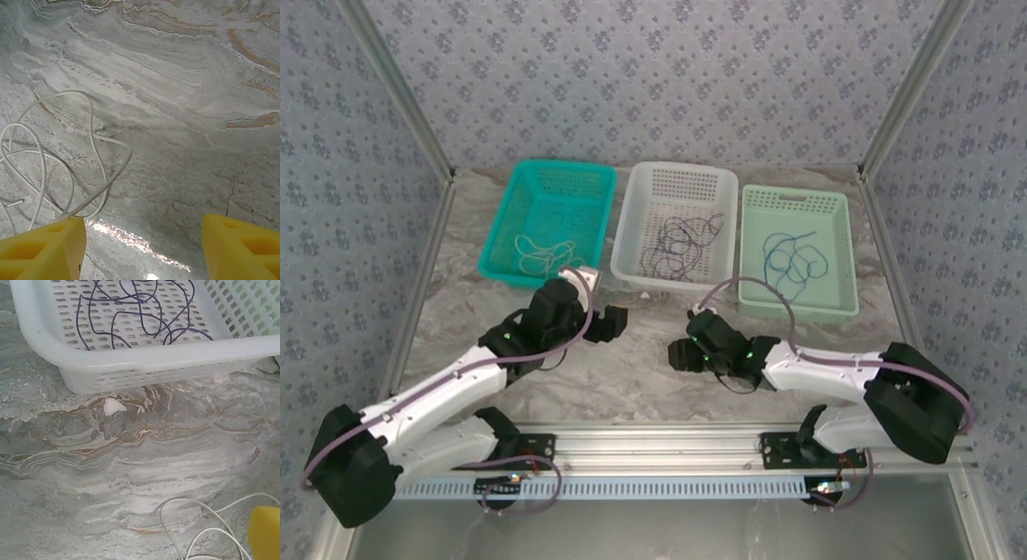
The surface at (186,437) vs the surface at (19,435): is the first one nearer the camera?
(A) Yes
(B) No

B

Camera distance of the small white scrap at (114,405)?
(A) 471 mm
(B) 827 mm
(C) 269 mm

C

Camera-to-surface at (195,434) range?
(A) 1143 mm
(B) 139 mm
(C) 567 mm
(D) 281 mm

D

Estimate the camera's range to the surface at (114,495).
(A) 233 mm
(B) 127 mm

A

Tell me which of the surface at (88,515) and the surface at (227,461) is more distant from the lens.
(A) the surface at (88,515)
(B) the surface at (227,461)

B

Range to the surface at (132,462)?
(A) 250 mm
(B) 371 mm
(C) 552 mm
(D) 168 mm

A

